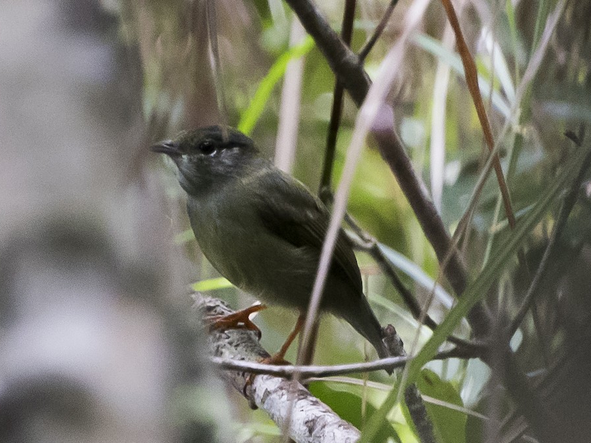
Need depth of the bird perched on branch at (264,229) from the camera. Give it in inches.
Roughly 14.0in.
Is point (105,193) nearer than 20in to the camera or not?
Yep.
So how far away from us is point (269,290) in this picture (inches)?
Roughly 14.0in.
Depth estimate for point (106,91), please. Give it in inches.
Roughly 7.0in.
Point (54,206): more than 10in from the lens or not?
Nope.
